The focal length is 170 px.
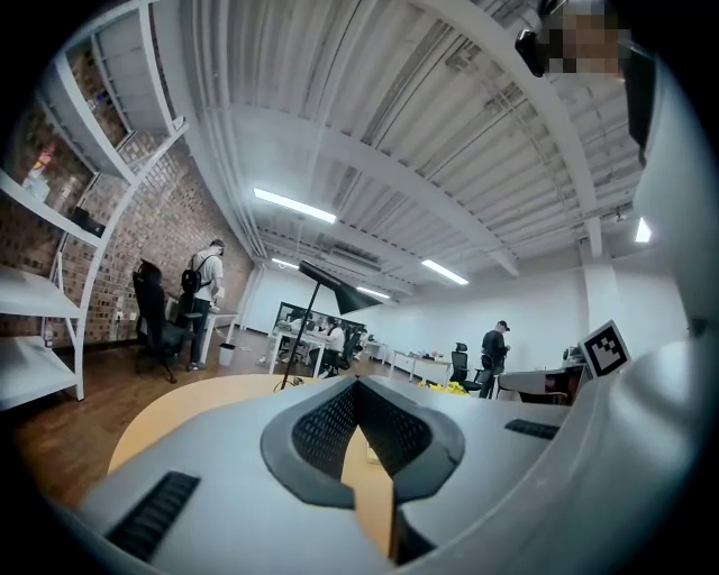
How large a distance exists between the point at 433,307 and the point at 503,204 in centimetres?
340.0

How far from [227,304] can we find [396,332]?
5.306 metres

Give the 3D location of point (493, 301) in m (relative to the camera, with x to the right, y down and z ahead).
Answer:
(2.881, 0.310, 3.047)

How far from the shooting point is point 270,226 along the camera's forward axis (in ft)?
12.487

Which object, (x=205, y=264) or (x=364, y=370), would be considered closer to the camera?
(x=205, y=264)

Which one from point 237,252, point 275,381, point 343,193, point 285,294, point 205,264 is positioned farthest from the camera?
point 285,294

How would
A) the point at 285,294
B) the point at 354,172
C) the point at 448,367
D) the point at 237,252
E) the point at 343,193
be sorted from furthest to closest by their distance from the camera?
the point at 285,294 → the point at 237,252 → the point at 448,367 → the point at 343,193 → the point at 354,172

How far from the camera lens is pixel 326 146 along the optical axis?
1.412m

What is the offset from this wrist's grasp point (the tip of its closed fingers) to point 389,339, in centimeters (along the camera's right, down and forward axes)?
(111.4, 182.8, 574.4)

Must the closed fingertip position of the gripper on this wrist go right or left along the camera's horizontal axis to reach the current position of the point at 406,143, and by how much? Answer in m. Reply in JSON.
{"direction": "right", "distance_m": 0.499}

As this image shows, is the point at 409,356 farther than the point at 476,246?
Yes

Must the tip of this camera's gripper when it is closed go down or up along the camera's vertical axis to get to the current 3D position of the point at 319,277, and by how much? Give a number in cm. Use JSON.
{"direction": "up", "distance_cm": 8.3}

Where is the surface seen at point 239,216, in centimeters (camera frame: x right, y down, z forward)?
(-231.7, -139.7, 282.6)

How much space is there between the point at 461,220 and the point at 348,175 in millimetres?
1620

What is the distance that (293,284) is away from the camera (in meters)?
5.307

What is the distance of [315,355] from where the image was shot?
8.750ft

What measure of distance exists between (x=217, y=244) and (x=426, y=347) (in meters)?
5.088

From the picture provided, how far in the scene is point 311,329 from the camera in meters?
3.329

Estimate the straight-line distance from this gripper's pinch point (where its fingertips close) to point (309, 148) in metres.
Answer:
1.976

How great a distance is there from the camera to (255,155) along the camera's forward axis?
6.025 feet

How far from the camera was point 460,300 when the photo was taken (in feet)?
12.751

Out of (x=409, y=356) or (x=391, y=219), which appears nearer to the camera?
(x=391, y=219)

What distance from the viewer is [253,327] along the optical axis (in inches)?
190.58

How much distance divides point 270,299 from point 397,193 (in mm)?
4728

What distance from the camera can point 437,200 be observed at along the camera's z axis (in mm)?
1851

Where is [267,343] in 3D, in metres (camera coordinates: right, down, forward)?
(-2.402, 1.509, 4.144)

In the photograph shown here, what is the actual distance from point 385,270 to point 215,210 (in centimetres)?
425.5
